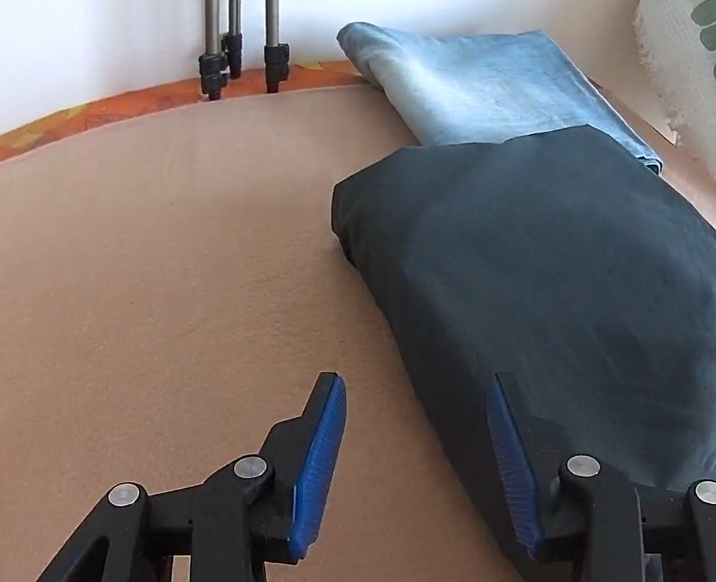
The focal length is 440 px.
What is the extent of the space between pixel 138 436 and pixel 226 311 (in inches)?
3.35

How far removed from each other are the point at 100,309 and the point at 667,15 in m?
0.71

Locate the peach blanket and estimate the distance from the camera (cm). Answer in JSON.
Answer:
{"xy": [106, 297], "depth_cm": 23.5}

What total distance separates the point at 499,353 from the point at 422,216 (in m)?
0.08

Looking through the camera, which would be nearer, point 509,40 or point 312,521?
point 312,521

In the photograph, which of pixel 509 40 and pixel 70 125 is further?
pixel 509 40

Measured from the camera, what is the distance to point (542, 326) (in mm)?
187

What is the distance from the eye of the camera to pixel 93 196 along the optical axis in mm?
290

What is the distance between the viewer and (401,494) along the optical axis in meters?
0.18

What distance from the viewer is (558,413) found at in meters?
0.16

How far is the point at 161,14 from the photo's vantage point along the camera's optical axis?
1.173 ft

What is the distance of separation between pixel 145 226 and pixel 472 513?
263 millimetres

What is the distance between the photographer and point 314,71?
443 mm

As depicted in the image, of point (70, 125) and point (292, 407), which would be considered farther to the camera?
point (70, 125)

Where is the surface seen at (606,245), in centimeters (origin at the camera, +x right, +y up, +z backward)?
(13.5, 2.4, -20.9)

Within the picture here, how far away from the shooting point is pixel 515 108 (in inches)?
13.89

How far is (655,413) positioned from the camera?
0.16 metres

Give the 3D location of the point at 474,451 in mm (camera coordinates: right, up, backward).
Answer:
(46, -67, -166)
